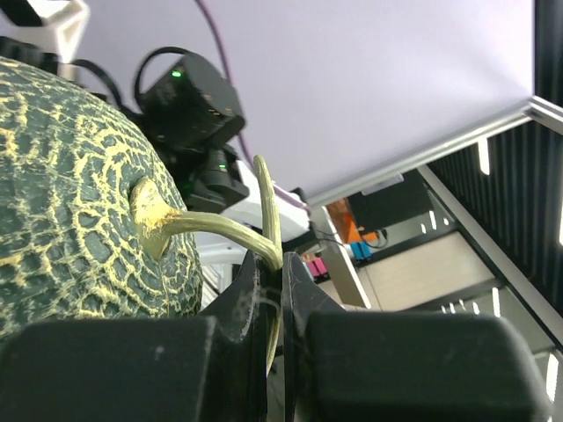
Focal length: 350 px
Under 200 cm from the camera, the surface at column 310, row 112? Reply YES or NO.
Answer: YES
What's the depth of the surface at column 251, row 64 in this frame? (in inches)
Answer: 25.4
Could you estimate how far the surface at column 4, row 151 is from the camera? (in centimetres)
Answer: 6.7
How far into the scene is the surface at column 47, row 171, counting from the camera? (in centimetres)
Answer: 7.1
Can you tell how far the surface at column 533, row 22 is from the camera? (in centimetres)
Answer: 63.4
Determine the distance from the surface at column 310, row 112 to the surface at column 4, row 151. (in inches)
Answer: 26.8
